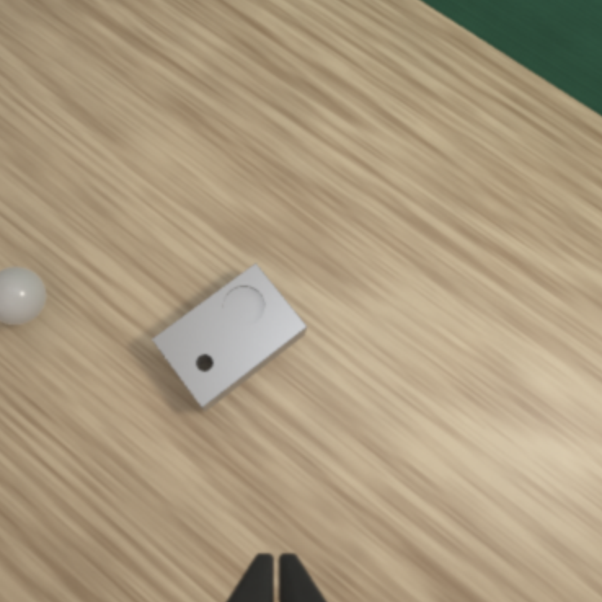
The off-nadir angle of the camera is 15 degrees.
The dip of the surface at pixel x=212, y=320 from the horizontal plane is 0 degrees.
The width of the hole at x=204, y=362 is 1.2 cm.
